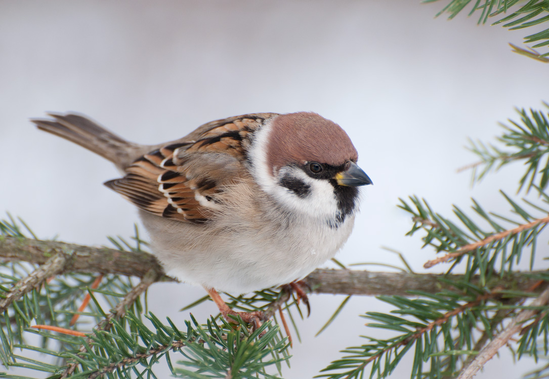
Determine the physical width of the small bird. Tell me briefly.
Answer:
Best guess: 6 cm.
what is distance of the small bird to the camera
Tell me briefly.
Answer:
Depth: 22 cm.
